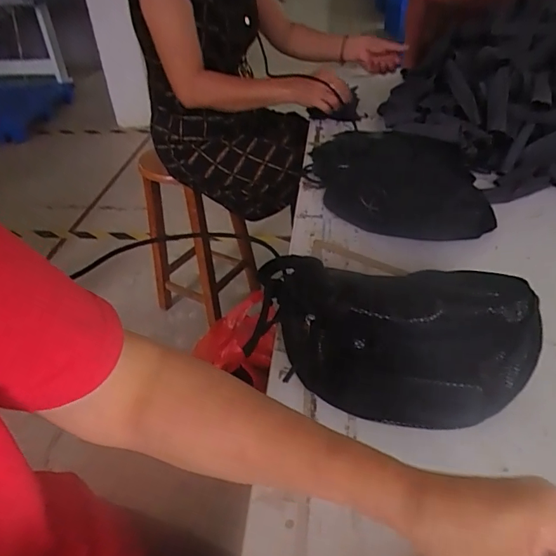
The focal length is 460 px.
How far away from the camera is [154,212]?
1545 millimetres

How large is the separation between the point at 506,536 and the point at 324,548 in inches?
7.61

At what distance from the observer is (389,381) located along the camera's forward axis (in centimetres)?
45.6

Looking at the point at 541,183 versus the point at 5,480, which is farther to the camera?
the point at 541,183

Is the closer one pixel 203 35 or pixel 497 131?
pixel 497 131

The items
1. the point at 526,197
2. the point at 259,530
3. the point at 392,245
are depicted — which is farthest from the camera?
the point at 526,197

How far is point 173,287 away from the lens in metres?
1.77

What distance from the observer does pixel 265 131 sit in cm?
123.3

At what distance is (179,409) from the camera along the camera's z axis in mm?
311

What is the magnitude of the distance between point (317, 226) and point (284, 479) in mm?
558

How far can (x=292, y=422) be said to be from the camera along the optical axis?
29.9cm

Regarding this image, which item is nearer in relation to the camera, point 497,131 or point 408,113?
point 497,131

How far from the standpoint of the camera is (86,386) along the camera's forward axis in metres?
0.28

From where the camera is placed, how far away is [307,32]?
51.89 inches

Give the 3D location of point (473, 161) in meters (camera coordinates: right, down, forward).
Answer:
(0.386, -0.230, 0.912)

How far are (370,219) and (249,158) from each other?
0.56 m

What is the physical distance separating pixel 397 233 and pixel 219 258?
116.5 centimetres

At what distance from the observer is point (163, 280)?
5.769 feet

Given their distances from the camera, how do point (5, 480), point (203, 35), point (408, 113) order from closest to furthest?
1. point (5, 480)
2. point (408, 113)
3. point (203, 35)

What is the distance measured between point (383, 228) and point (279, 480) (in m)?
0.54

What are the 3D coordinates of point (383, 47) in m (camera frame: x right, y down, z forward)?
(0.283, -0.621, 1.245)

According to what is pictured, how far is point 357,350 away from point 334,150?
630mm

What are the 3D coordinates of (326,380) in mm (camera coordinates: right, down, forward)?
(51, 108, 486)
